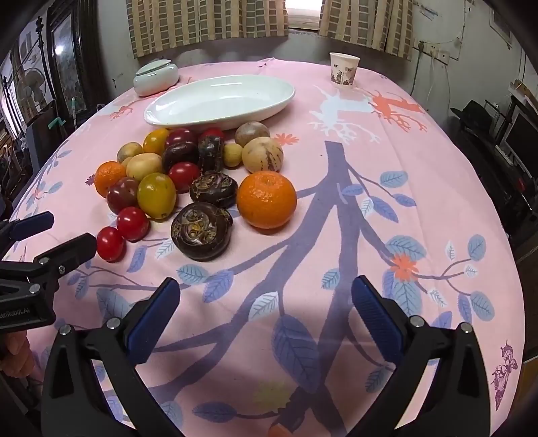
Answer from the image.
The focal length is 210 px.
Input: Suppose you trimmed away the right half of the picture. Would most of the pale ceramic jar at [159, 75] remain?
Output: yes
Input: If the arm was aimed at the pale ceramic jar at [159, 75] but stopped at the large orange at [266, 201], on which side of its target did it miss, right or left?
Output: right
